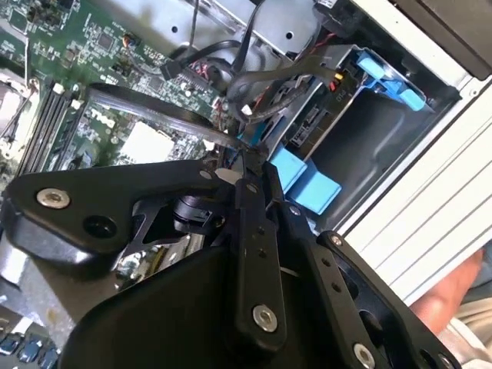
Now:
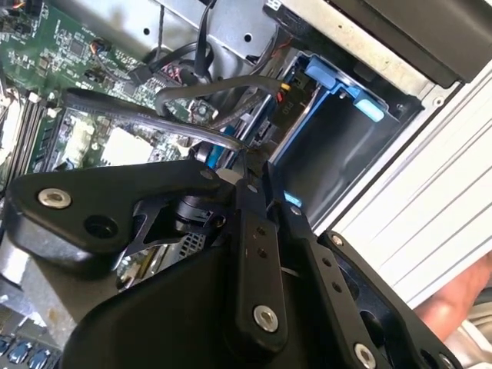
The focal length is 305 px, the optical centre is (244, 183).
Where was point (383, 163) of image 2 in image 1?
[421, 148]
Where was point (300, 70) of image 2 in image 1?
[350, 62]
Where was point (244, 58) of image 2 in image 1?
[283, 54]
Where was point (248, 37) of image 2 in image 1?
[290, 35]
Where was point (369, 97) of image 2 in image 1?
[410, 88]
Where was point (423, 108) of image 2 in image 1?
[461, 98]
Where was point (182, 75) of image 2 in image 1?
[209, 72]
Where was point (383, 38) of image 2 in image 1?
[432, 34]
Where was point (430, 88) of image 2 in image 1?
[468, 79]
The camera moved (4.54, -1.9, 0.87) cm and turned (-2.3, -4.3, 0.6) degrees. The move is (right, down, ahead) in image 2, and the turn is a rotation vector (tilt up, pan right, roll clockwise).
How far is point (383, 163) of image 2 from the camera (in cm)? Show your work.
Same point in image 1: (421, 148)
Lens distortion: small
Corrected for the turn = (421, 148) rotated by (2.3, 4.3, -0.6) degrees = (454, 131)
Disparity in x = 454 − 383 = 71 px
Pixels from centre = 454 − 244 = 210 px
Depth = (focal length × move right − pixels from centre × move ahead) ÷ disparity = (305 × 4.54 − 210 × 0.87) ÷ 71 = (1384.7 − 182.7) ÷ 71 = 1202 ÷ 71 = 16.9 cm
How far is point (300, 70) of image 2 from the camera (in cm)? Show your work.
Same point in image 1: (350, 62)
Lens distortion: small
Corrected for the turn = (350, 62) rotated by (2.3, 4.3, -0.6) degrees = (377, 42)
Disparity in x = 377 − 300 = 77 px
Pixels from centre = 377 − 244 = 133 px
Depth = (focal length × move right − pixels from centre × move ahead) ÷ disparity = (305 × 4.54 − 133 × 0.87) ÷ 77 = (1384.7 − 115.71) ÷ 77 = 1268.99 ÷ 77 = 16.5 cm
